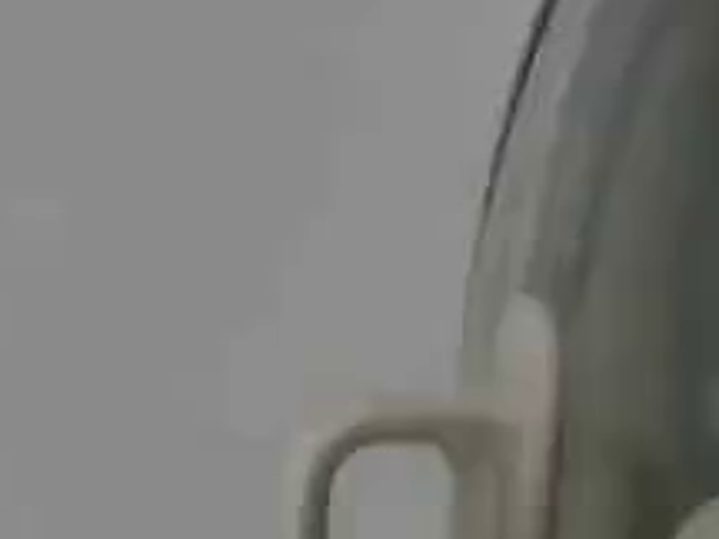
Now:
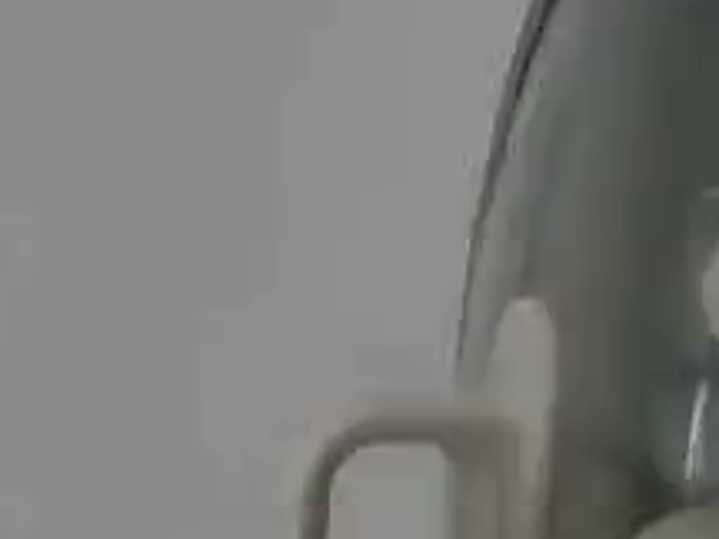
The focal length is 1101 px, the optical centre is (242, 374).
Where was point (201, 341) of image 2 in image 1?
[238, 317]
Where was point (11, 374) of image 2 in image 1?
[47, 348]
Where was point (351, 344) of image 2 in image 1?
[390, 323]
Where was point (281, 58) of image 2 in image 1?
[324, 31]
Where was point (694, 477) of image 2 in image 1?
out of view
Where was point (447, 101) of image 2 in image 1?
[492, 77]
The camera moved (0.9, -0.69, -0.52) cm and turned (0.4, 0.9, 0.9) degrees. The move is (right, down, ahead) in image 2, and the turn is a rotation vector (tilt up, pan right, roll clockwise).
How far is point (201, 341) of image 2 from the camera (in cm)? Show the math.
In image 1: (238, 317)
Lens distortion: small
Without the rotation = (238, 317) rotated by (-0.4, -0.9, -0.9) degrees = (220, 325)
Parallax in x = 220 - 201 = 19 px
Pixels from centre = 220 - 242 = -22 px
Depth = (focal length * move right - pixels from centre * move ahead) / parallax = (1101 * 0.9 - (-22) * (-0.52)) / 19 = (990.9 - 11.44) / 19 = 979.46 / 19 = 51.6 cm
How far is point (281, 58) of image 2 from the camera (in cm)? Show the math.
In image 1: (324, 31)
Lens distortion: small
Without the rotation = (324, 31) rotated by (-0.4, -0.9, -0.9) degrees = (301, 39)
Parallax in x = 301 - 281 = 20 px
Pixels from centre = 301 - 242 = 59 px
Depth = (focal length * move right - pixels from centre * move ahead) / parallax = (1101 * 0.9 - 59 * (-0.52)) / 20 = (990.9 - (-30.68)) / 20 = 1021.58 / 20 = 51.1 cm
